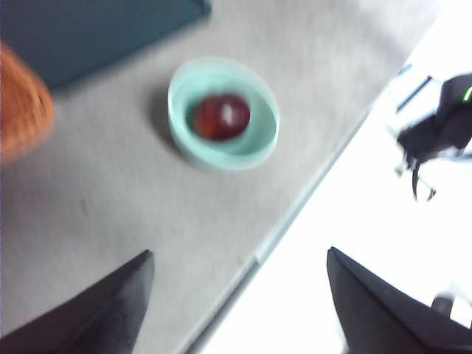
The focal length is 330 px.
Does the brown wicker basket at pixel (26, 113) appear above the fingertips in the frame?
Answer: yes
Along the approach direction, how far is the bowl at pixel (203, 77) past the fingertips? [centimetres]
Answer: 29.0 cm
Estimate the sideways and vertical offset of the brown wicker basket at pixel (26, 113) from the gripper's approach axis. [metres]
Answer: 0.169 m to the left and 0.026 m up
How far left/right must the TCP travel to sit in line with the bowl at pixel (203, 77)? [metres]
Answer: 0.044 m to the left
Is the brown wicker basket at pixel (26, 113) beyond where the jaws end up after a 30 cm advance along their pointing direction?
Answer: no
